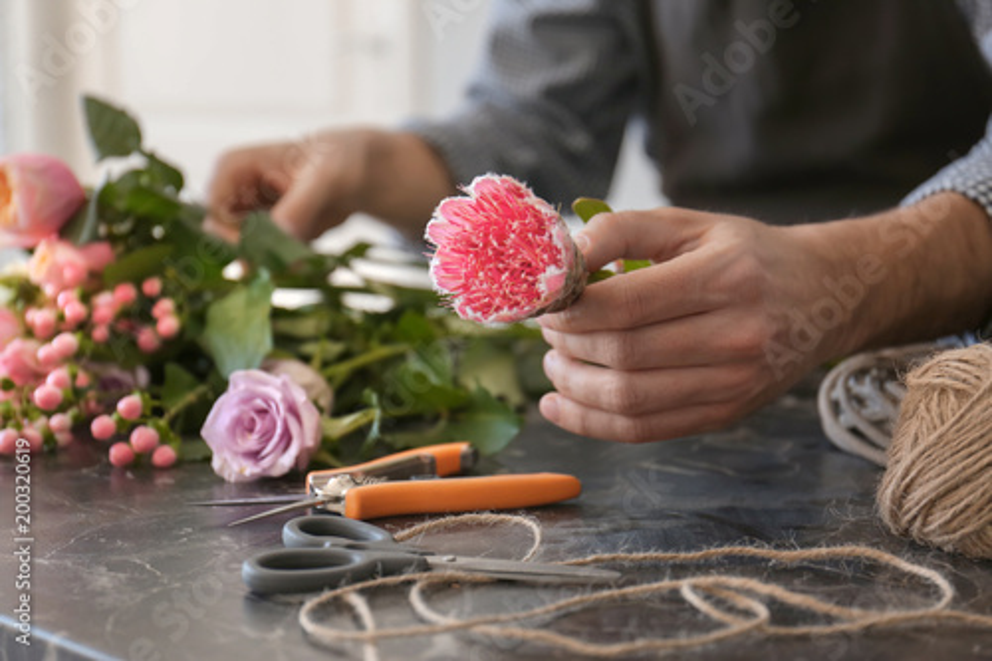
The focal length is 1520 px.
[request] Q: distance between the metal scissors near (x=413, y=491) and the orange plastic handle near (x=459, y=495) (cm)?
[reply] 2.1 centimetres.
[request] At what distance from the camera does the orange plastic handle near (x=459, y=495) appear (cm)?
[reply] 70.0 centimetres.
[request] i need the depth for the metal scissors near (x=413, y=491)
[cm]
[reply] 69.5 centimetres.
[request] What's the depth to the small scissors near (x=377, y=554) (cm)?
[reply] 61.5 centimetres.
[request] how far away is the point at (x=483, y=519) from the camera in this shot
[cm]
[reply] 68.8 centimetres.
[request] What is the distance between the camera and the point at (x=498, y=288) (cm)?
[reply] 64.1 centimetres.
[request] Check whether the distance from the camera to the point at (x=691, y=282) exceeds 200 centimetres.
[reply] No.
